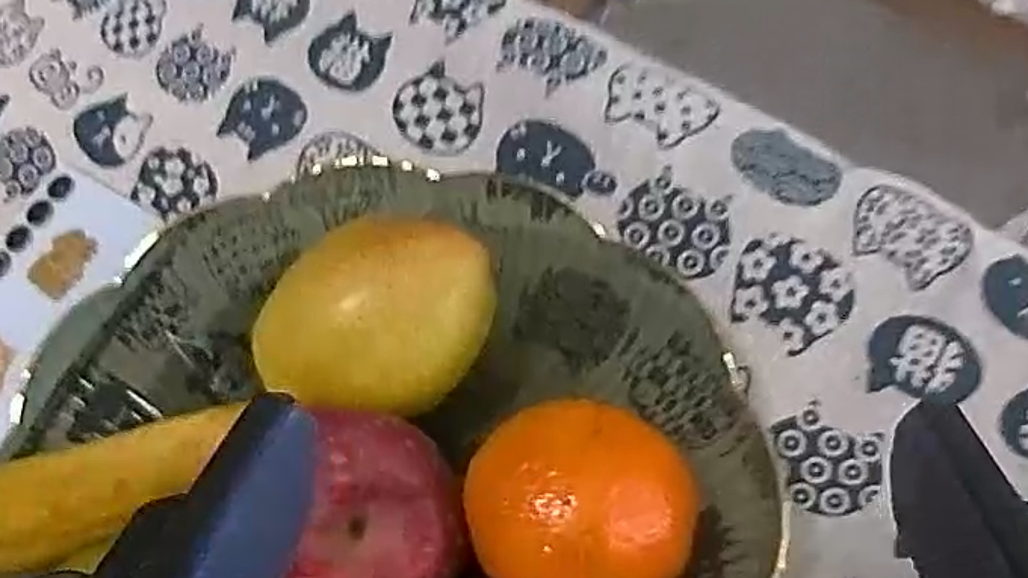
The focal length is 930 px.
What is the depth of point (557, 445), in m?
0.241
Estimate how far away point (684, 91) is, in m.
0.350
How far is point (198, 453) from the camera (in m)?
0.266
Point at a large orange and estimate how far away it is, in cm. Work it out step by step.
Position in the image: (576, 495)
Edges: (483, 445), (678, 576)
Span in pixels = √((678 − 483)² + (576 − 445)²) = 235 px
Real span ≈ 6.3 cm
Depth = focal length × real span ÷ span in pixels = 930 × 6.3 ÷ 235 = 24.9 cm
